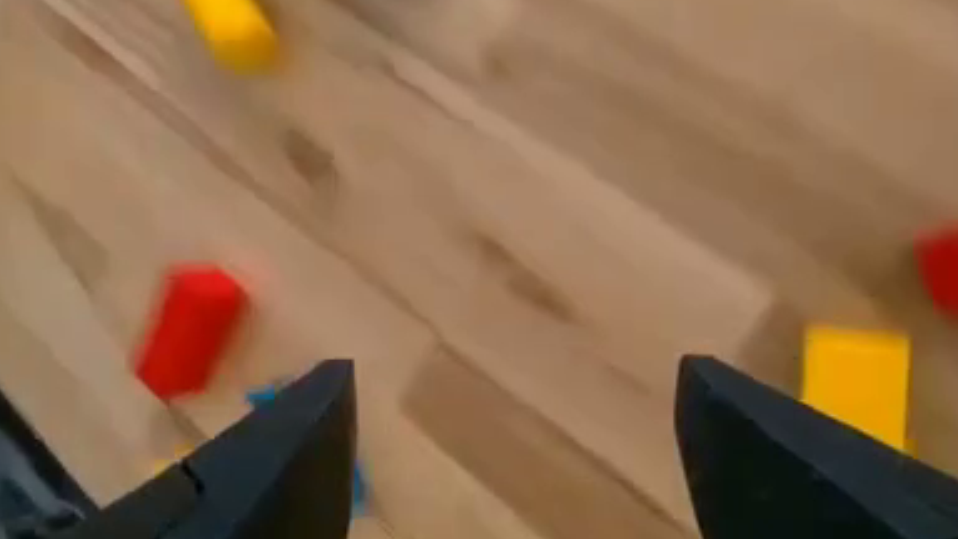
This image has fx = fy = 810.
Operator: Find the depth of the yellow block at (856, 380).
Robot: 249 mm or so.
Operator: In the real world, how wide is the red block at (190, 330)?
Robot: Roughly 40 mm.
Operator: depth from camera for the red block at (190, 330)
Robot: Its depth is about 381 mm.
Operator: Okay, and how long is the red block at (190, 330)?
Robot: Best guess, 69 mm.
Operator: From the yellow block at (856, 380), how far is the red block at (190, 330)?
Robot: Just about 281 mm.
